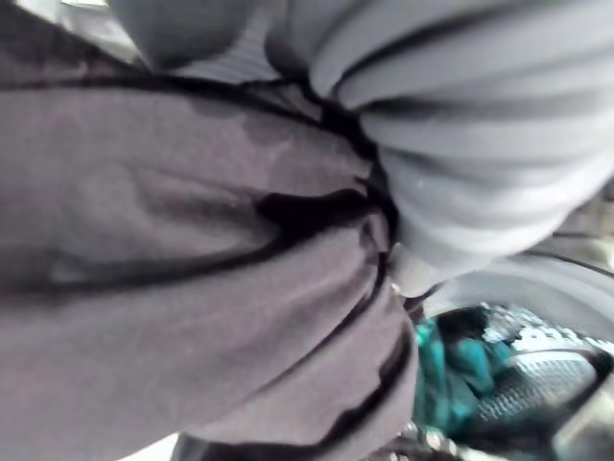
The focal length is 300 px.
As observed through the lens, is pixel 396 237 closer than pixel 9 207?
No

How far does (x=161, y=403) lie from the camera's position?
62mm

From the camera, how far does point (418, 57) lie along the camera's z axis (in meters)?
0.049

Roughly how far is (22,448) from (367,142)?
9.8 cm

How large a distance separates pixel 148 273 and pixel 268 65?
0.180 ft

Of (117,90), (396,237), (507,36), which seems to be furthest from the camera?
(396,237)

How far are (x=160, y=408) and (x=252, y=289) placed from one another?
1.19 inches

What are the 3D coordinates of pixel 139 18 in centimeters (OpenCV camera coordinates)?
(-3.6, -4.8, 6.2)

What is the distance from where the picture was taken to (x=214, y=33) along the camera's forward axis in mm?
63

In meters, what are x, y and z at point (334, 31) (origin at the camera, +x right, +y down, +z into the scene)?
(0.003, -0.038, 0.052)

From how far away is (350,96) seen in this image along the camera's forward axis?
2.56 inches

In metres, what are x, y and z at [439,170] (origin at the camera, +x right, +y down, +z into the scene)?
(0.026, -0.016, 0.062)

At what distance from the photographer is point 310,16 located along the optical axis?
0.166 feet

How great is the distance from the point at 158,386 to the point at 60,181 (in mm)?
47

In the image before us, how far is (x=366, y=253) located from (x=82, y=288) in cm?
6.7

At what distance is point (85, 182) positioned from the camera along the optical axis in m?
0.064

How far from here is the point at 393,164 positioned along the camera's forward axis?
0.069 m

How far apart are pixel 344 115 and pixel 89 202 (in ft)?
0.214

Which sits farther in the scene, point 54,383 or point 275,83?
point 275,83

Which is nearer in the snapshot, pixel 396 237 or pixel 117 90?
pixel 117 90

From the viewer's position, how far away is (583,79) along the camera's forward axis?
4.2 cm

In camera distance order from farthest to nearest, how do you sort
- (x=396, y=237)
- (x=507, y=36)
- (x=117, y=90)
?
1. (x=396, y=237)
2. (x=117, y=90)
3. (x=507, y=36)

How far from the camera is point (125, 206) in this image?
2.63 inches
